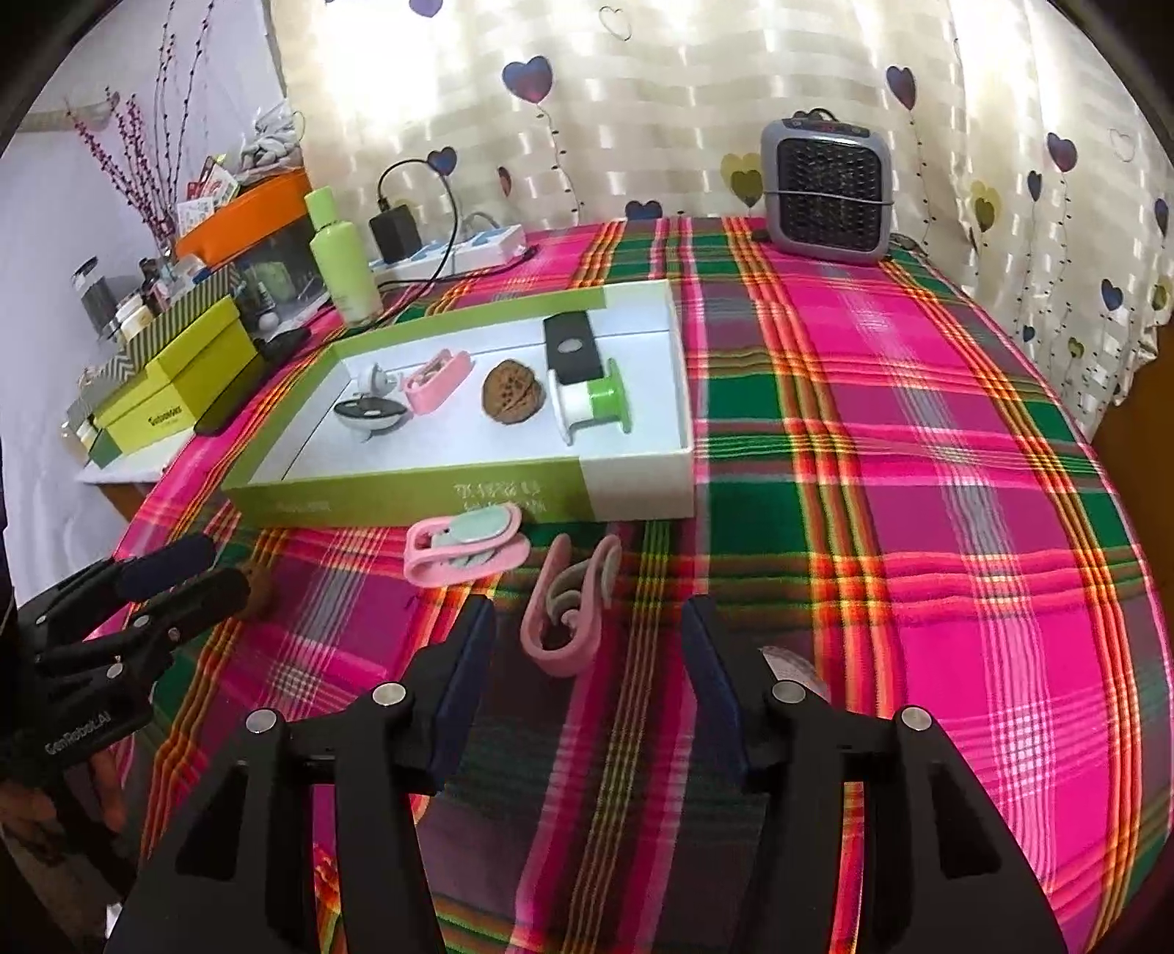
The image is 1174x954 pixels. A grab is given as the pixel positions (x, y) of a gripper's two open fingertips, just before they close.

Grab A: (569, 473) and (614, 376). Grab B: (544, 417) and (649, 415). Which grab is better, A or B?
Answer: B

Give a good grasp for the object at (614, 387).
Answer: [[520, 436], [667, 402]]

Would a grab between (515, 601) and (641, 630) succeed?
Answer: Yes

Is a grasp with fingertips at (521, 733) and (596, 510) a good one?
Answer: No

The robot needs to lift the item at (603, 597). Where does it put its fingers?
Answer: [[516, 599], [641, 619]]

